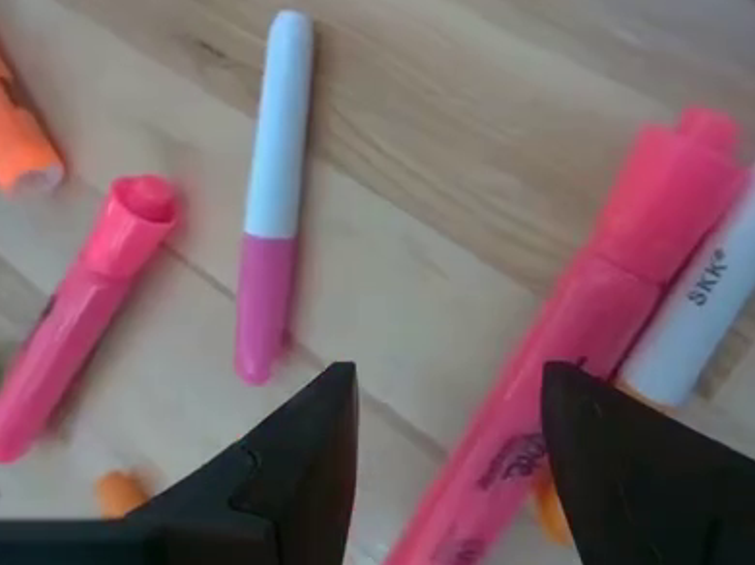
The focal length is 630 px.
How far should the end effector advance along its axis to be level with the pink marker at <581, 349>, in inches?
Approximately 0.3 in.
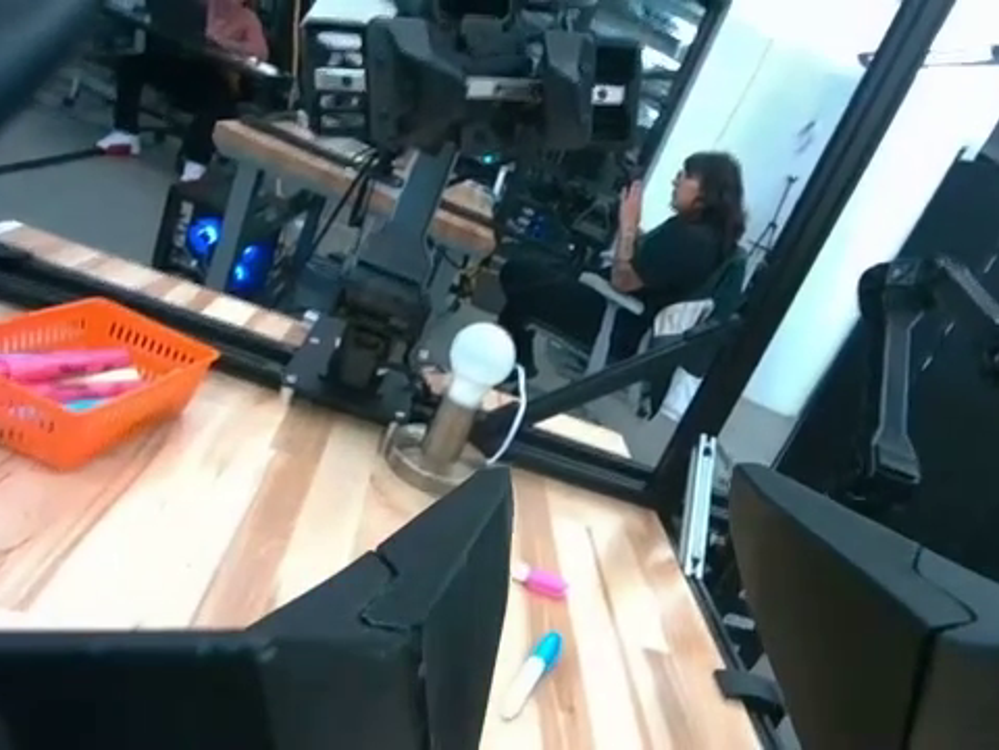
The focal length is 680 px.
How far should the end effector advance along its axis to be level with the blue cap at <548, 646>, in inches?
Approximately 11.5 in.
